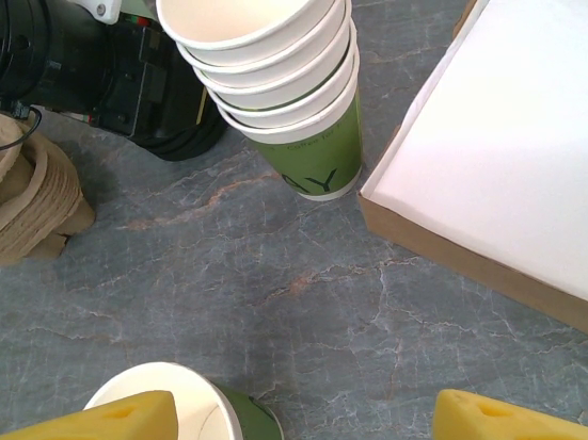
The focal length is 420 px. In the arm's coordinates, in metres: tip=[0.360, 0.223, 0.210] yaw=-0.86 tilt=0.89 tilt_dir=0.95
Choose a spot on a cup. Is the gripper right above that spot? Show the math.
Cup: at (207, 20)
Going straight down, the gripper lands at: (390, 420)
Error right in the picture: about -0.055 m
Error up in the picture: about 0.177 m
Picture right, in the arm's axes = (cos(yaw), sin(yaw)) = (cos(-0.86), sin(-0.86)) = (0.652, -0.758)
Picture up, in the arm's axes = (-sin(yaw), cos(yaw)) = (0.758, 0.652)
Move = error right * picture right + error up * picture up = -0.055 * (0.652, -0.758) + 0.177 * (0.758, 0.652) = (0.098, 0.157) m
Goal = tip + move = (0.360, 0.223) + (0.098, 0.157) = (0.458, 0.380) m
Distance to move = sqrt(0.098^2 + 0.157^2) = 0.185 m
Lined up (within 0.02 m)? 0.185 >= 0.02, so no
